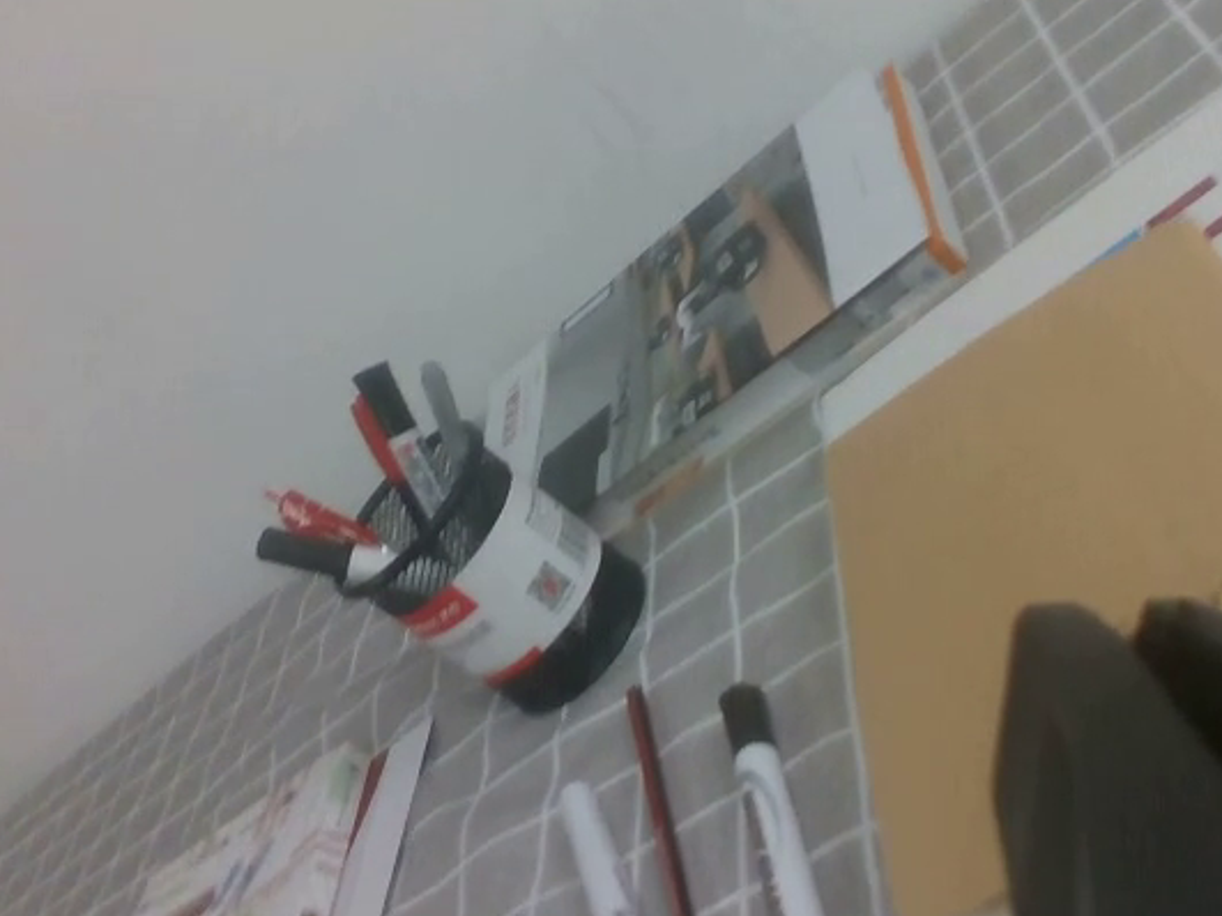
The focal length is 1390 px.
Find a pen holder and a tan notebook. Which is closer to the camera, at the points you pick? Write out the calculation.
Pen holder: at (502, 583), depth: about 53.7 cm
Tan notebook: at (1121, 449), depth: about 37.6 cm
Comparison: 37.6 < 53.7
Closer to the camera: tan notebook
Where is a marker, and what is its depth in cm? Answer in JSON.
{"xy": [744, 703], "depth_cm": 45.1}
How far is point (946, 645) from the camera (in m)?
0.38
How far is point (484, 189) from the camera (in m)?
0.80
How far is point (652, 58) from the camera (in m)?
0.74
